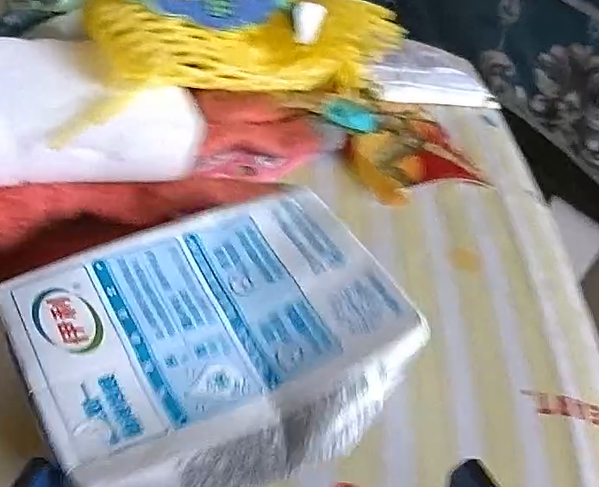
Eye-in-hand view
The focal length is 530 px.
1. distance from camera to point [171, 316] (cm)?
12.9 cm
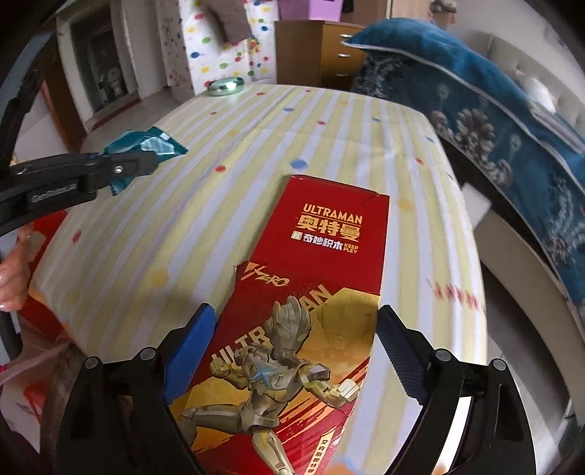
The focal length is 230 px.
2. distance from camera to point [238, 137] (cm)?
22.0 cm
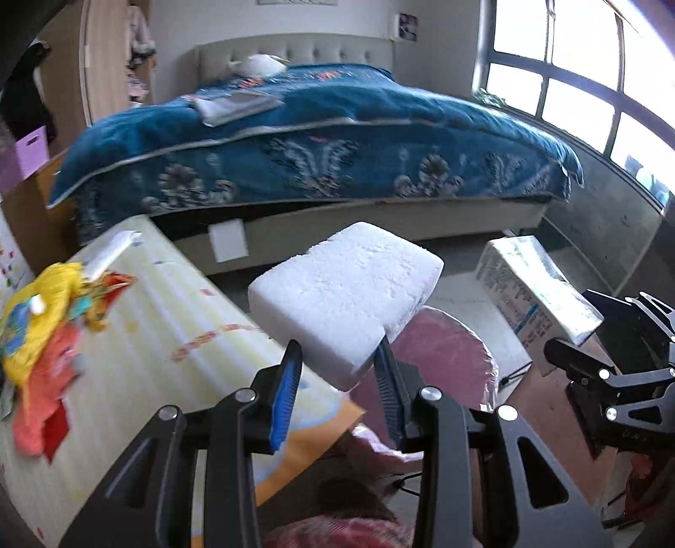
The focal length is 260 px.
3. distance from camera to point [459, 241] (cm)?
104.0 cm
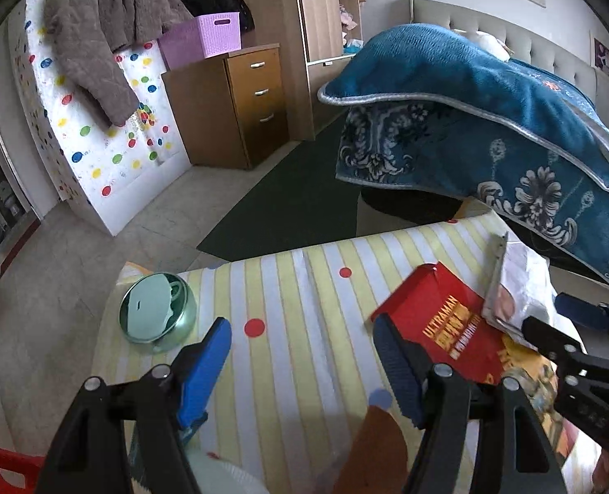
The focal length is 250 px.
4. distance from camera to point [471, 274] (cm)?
18.1 cm
